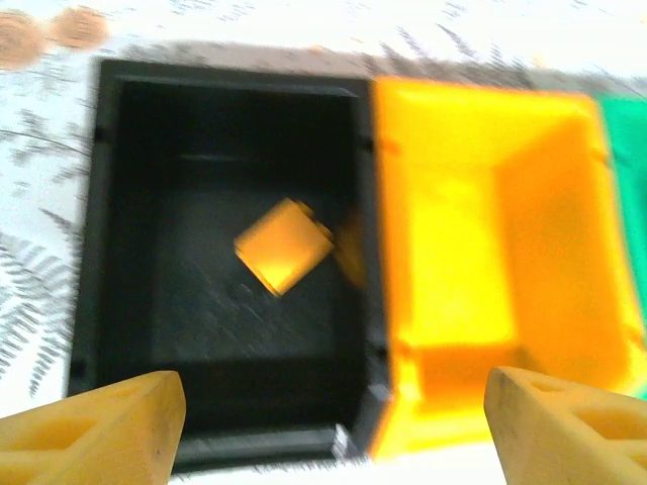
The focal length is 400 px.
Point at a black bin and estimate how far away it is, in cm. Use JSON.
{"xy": [200, 149], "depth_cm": 22.6}
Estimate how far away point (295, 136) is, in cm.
21.4
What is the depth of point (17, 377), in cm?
20.1
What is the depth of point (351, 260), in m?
0.187
